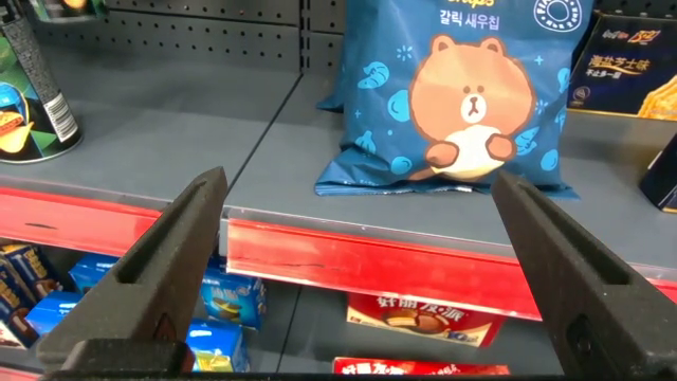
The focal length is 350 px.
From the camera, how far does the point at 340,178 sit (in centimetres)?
25.6

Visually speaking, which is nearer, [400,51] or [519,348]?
[400,51]

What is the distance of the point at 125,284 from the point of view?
0.237ft

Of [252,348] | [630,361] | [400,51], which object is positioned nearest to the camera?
[630,361]

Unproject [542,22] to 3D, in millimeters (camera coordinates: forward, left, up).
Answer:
(223, -133, 109)

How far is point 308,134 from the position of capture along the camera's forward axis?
1.068ft

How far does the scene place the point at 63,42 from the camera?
491 millimetres

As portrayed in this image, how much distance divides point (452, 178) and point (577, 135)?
19.7 centimetres

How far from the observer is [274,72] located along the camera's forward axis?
1.458 ft

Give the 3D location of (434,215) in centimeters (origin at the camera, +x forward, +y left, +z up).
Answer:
(24.5, -6.9, -1.8)

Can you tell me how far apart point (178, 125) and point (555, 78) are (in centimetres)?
31.4

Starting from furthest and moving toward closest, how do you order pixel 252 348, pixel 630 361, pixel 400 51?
pixel 252 348, pixel 400 51, pixel 630 361

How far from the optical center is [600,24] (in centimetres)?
33.9

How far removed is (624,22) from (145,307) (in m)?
0.456

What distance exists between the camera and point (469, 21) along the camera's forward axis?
0.721ft

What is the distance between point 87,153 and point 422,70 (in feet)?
0.909

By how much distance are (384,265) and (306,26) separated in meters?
0.323

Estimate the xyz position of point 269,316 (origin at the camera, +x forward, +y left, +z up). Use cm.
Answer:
(59.1, 11.6, -21.8)

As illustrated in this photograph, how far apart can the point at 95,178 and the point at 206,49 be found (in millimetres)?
264

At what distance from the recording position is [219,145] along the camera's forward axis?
0.307 meters

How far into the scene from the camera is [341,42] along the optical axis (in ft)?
1.407

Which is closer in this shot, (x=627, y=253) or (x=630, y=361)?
(x=630, y=361)

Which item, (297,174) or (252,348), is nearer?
(297,174)
